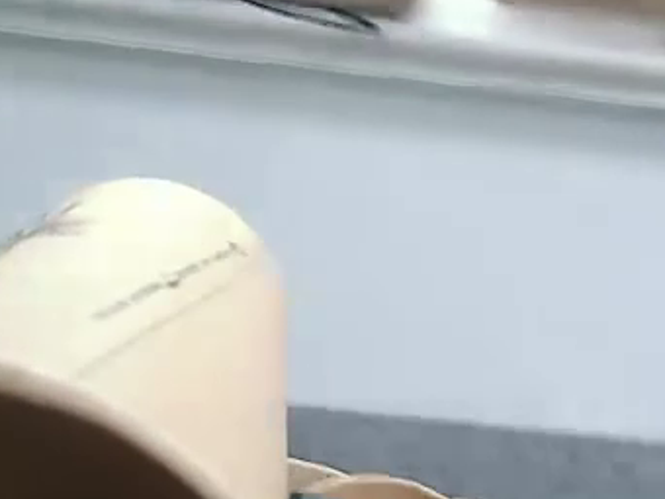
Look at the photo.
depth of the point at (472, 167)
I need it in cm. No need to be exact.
52cm
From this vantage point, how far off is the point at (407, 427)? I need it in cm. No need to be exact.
56cm
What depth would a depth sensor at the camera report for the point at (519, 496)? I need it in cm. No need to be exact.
51cm
